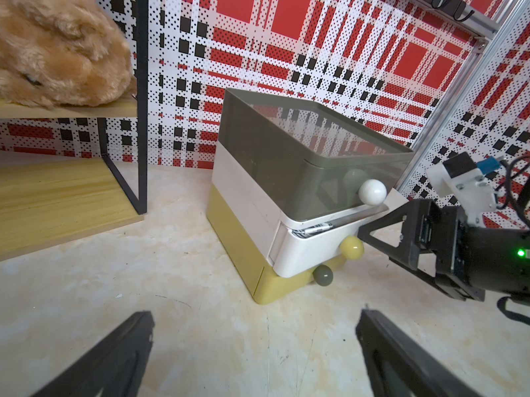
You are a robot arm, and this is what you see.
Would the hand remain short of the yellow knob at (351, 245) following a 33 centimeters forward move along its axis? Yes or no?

no

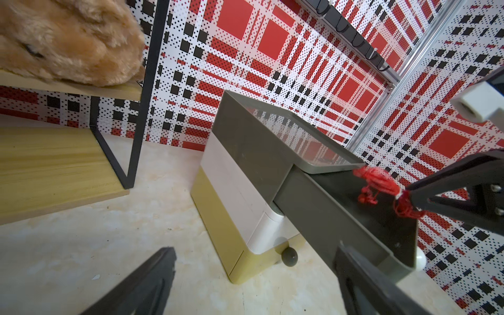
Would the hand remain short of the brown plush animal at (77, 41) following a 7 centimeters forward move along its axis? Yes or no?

yes

